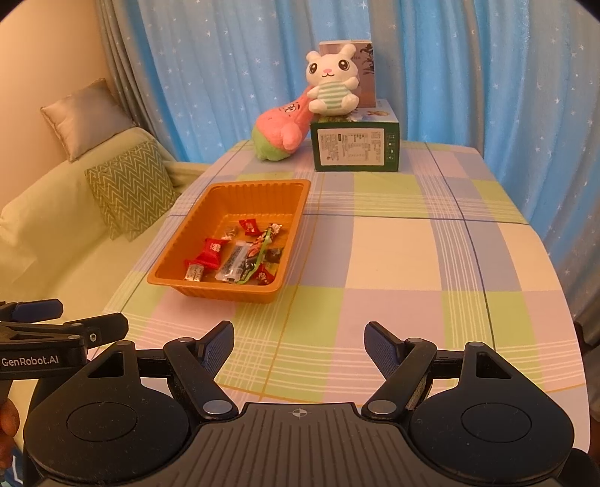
Operator: Point (305,260) is how far from the camera? I need it in mm. No need to be exact. Number only.
Robot: 460
Operator: Let me check the distance from point (407,409) to the checked tabletop at (394,243). I need it in mm. No need to be exact. Number only.
Robot: 427
Operator: distance from camera to point (336,242)? I need it in mm. No need to be exact. Number only.
Robot: 480
Operator: Find the distance between point (349,218) and the camera. I need it in mm. No need to be exact. Number only.
Robot: 520
Operator: Could you work out the distance between point (450,338) and point (305,260)? I need it in mm. No need to be exact. Number only.
Robot: 256
